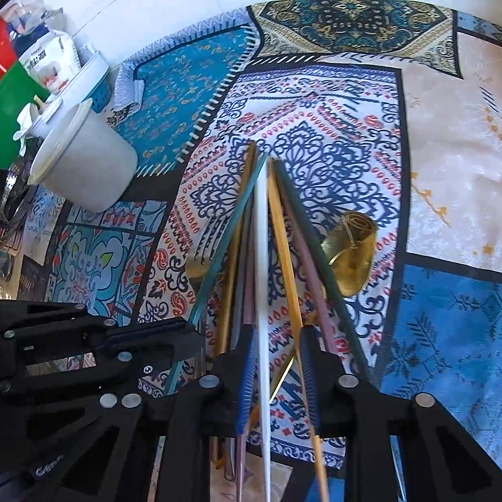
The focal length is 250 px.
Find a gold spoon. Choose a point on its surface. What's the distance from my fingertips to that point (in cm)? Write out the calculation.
Where the fingertips would meet: pixel (276, 340), depth ≈ 12.9 cm
Gold spoon: pixel (353, 250), depth ≈ 13.1 cm
Ahead = object depth - fingertip depth = 13.1 - 12.9 = 0.2 cm
Right of the fingertips ≈ 4.1 cm
Down from the fingertips ≈ -4.8 cm
Total distance = √(ahead² + right² + down²) = √(0.2² + 4.1² + (-4.8)²) = 6.3 cm
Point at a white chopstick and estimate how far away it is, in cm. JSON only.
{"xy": [261, 262], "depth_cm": 14.6}
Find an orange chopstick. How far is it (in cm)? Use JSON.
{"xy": [288, 279], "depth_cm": 13.9}
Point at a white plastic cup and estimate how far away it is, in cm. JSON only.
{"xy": [84, 163], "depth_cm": 15.9}
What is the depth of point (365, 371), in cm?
12.1
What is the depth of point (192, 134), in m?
0.205
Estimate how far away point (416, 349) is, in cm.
11.9
